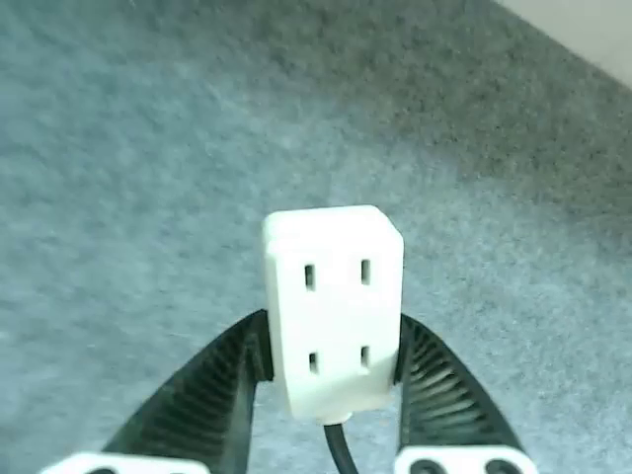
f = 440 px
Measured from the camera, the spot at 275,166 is 200 mm away.
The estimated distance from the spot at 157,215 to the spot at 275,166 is 54 mm.
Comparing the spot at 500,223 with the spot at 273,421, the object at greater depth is the spot at 500,223.
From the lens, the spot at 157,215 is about 184 mm away.
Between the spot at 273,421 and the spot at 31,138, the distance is 152 mm.
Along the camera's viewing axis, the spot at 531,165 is 246 mm out.
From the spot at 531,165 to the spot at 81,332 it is 233 mm.
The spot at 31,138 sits 170 mm from the camera.
